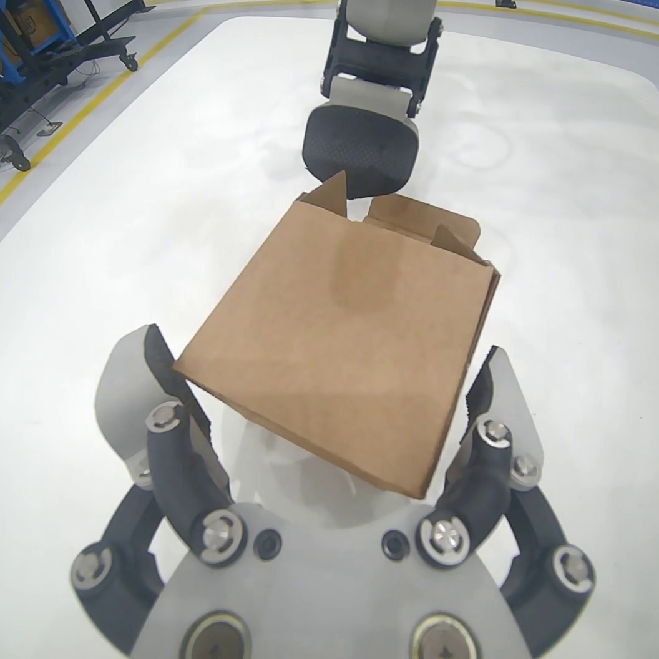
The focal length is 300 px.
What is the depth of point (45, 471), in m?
0.151
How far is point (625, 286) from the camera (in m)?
0.195
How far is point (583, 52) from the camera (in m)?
1.536
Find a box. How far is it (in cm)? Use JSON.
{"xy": [341, 349], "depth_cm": 9.3}
